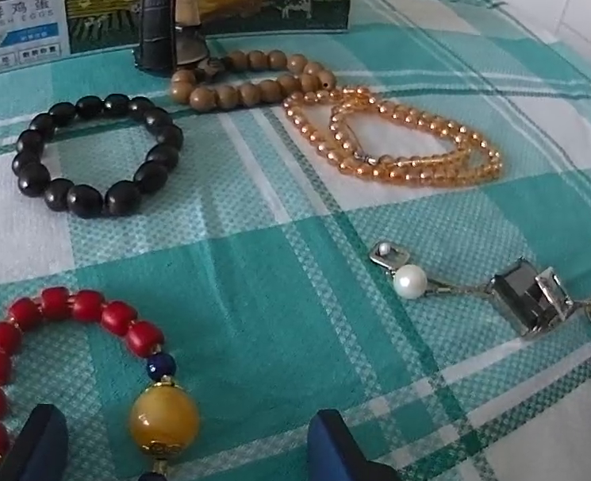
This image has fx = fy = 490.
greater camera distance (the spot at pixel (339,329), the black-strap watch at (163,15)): black-strap watch at (163,15)
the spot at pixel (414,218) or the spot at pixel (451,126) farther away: spot at pixel (451,126)
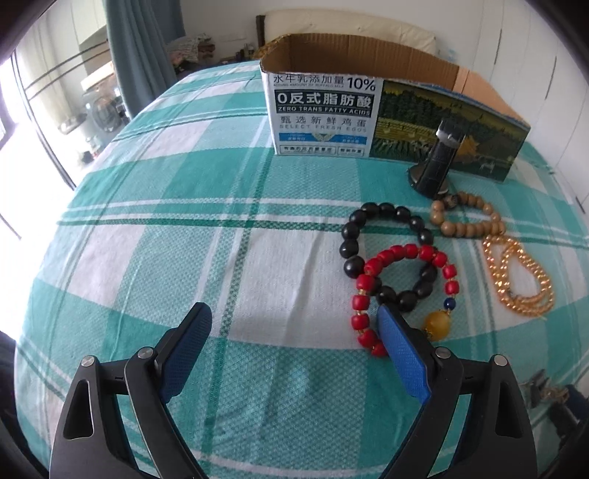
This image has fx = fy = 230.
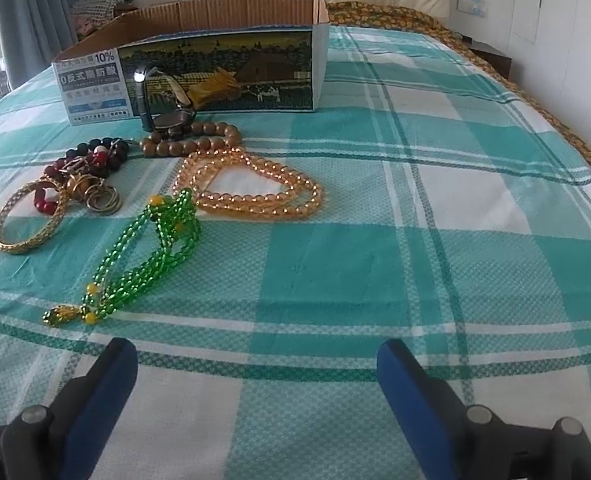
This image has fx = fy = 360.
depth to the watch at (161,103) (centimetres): 32.1
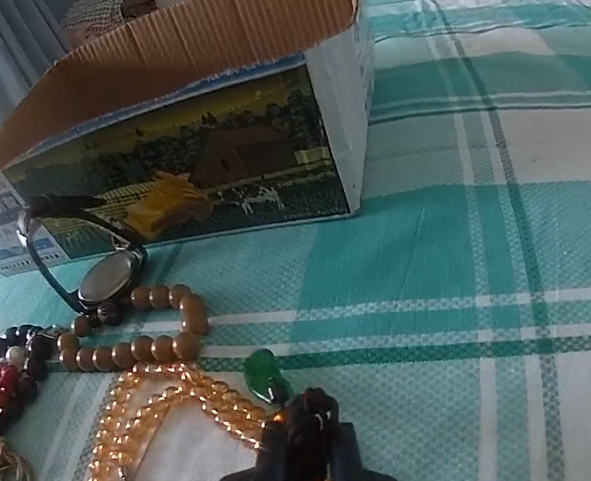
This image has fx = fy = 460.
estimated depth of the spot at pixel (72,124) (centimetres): 41.2
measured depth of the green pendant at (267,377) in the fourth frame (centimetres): 16.2
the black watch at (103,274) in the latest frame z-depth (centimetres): 24.2
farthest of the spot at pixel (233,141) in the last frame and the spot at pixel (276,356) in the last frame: spot at pixel (233,141) in the last frame
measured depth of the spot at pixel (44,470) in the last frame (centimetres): 16.5
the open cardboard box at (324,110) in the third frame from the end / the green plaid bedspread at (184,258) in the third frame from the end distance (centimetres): 15.3
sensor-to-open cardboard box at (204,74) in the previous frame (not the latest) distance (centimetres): 30.0
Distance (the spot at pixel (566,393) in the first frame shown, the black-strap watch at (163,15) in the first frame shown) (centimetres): 22.9
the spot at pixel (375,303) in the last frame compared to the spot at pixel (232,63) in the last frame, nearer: spot at pixel (375,303) in the last frame
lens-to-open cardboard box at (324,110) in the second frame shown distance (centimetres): 15.8
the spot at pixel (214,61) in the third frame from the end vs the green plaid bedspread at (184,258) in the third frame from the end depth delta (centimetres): 153.4
